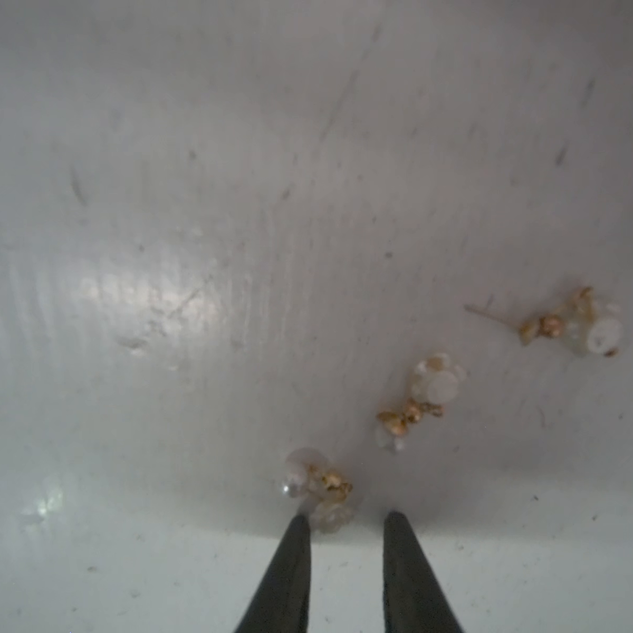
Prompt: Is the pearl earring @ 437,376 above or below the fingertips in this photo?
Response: In the photo, the pearl earring @ 437,376 is above the fingertips.

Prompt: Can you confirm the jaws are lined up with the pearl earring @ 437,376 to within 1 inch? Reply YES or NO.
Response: NO.

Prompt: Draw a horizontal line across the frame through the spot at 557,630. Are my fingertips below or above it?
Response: The fingertips appear above the spot at 557,630 in the frame.

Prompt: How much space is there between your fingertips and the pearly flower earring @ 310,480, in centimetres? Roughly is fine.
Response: My estimate: 2 centimetres.

